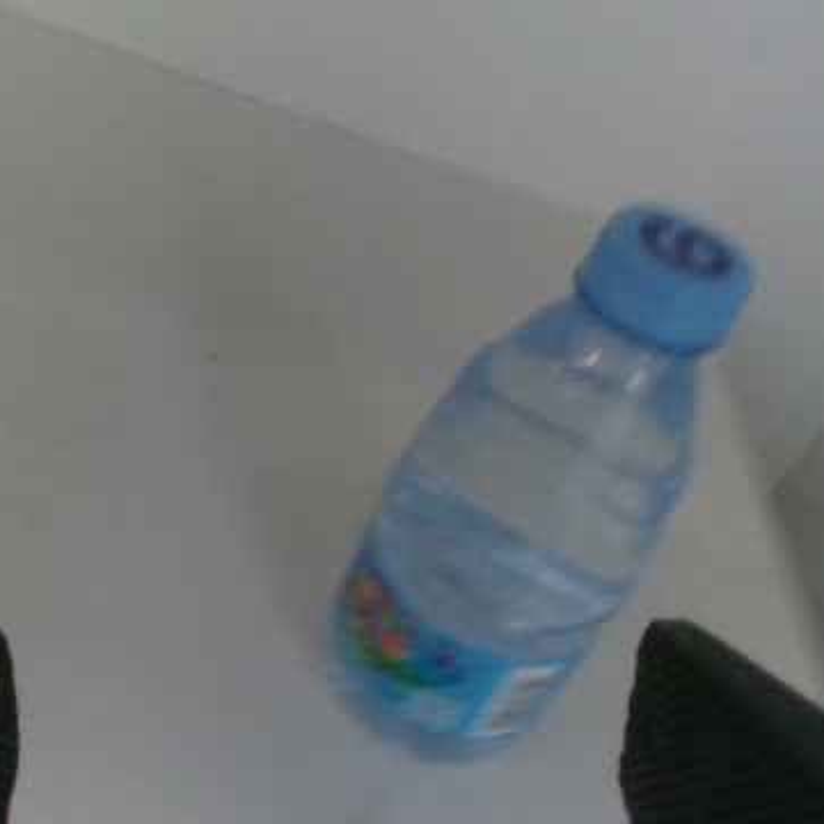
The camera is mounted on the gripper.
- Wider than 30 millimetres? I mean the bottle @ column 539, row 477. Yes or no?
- yes
